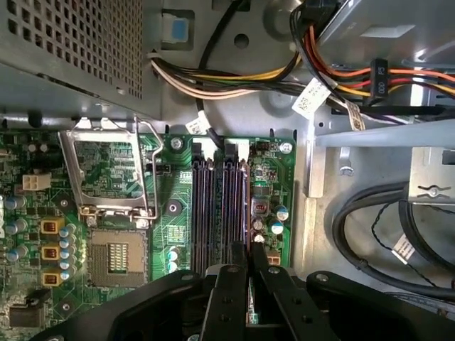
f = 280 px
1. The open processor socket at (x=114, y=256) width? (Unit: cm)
I'd put it at 3.9 cm.
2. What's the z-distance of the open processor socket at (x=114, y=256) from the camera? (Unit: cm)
Looks like 19.3 cm.
